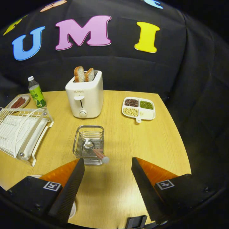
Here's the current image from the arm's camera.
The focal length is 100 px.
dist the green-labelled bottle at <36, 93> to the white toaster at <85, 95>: 28 cm.
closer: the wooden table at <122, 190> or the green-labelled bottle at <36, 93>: The wooden table.
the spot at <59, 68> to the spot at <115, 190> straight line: 78 cm.
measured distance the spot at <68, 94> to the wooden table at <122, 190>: 40 cm.
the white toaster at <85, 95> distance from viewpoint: 34 cm.
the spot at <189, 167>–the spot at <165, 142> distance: 15 cm.
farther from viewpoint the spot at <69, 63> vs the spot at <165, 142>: The spot at <69, 63>.
